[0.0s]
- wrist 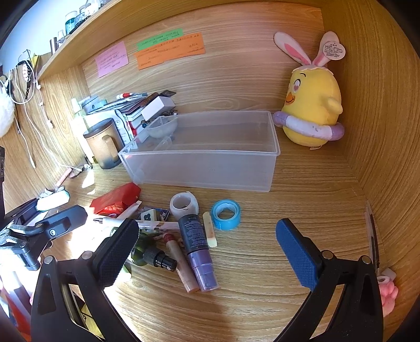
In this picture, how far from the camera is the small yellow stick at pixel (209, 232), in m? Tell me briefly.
It's roughly 0.178 m from the lens.
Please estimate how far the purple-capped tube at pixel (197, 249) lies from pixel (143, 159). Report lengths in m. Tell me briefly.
Just about 0.167 m.
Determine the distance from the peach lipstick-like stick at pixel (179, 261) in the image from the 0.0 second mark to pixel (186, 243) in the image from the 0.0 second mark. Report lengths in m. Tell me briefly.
roughly 0.024 m
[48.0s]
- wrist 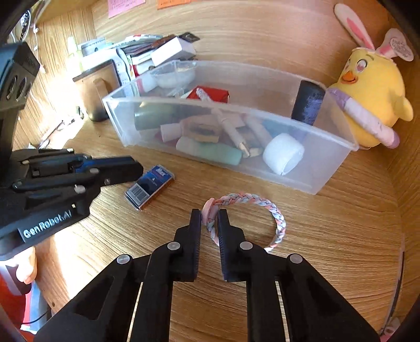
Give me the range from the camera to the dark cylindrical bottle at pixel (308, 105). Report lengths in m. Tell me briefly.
Somewhere near 0.117 m.
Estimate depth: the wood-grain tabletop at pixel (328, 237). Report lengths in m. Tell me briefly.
I'd estimate 0.112 m.
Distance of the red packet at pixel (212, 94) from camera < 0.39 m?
Yes.
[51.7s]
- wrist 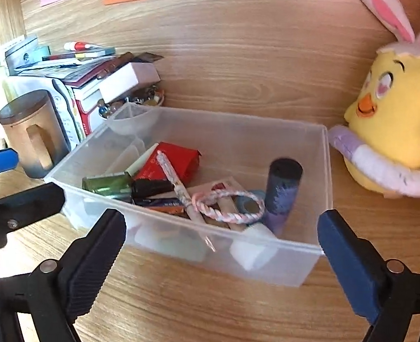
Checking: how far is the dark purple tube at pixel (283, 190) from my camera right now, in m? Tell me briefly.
I'd say 0.188 m.
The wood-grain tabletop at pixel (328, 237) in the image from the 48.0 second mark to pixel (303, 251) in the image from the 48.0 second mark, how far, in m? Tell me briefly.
Looks like 0.033 m.
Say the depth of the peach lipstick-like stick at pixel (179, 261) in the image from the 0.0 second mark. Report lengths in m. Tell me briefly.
Roughly 0.162 m from the viewpoint.
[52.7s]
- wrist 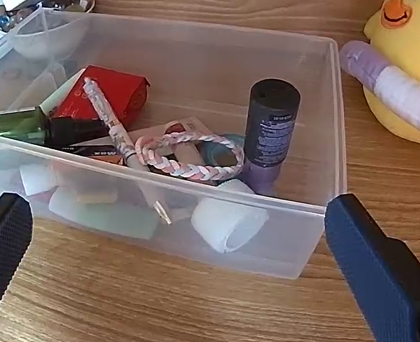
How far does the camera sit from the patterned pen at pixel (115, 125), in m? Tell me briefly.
Roughly 0.267 m.
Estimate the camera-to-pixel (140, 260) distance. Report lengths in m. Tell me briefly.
0.232 m or so.
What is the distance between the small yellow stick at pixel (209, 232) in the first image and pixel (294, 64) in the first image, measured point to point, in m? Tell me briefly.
My estimate is 0.416 m.
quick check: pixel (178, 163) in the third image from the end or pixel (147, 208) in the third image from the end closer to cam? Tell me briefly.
Pixel (147, 208) in the third image from the end, I think.
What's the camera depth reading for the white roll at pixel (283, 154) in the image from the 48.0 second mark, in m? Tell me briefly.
0.123 m, roughly.
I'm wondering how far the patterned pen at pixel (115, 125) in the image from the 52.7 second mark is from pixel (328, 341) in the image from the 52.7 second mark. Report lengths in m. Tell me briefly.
Best guess: 0.198 m.
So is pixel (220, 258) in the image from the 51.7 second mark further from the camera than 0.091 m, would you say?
Yes.
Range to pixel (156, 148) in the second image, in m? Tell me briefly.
About 0.194 m.
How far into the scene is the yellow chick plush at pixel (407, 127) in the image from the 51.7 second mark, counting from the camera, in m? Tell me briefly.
I'd estimate 0.185 m.
